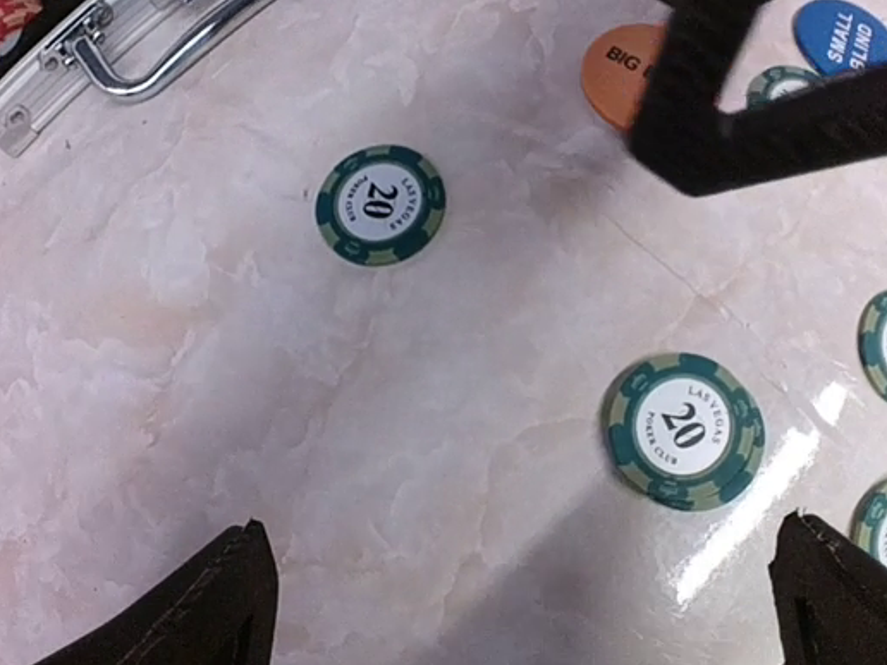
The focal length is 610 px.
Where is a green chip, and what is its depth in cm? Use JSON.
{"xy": [380, 208], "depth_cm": 17.8}
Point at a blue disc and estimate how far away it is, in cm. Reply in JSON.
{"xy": [839, 36], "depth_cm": 20.5}
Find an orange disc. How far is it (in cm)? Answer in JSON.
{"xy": [621, 55], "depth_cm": 19.8}
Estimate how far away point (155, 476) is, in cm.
15.1
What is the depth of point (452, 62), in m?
0.201
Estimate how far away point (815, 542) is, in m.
0.078
